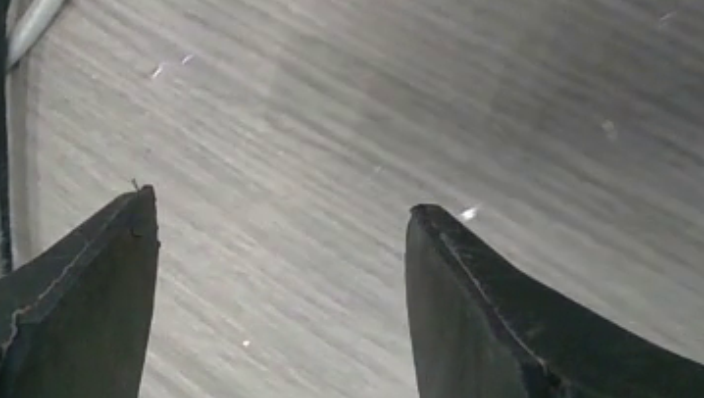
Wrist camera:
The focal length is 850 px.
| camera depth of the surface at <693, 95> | 13.8 centimeters. |
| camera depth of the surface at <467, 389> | 9.7 centimeters. |
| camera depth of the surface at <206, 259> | 21.2 centimeters. |
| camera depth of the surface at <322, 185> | 18.3 centimeters. |
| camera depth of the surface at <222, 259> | 20.9 centimeters. |
